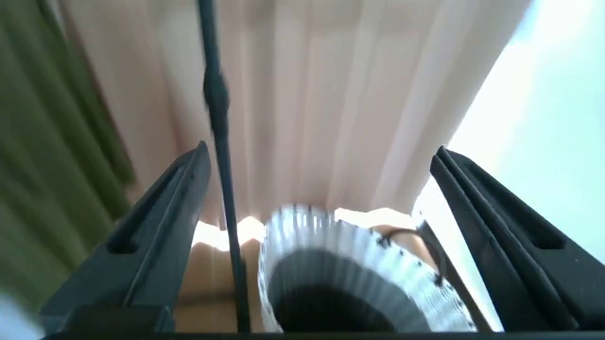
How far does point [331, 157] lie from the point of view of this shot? about 96.4 cm
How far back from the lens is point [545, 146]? about 73.6 cm
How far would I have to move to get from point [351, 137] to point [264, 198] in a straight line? about 35.5 cm
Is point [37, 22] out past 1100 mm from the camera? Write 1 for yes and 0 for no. 0
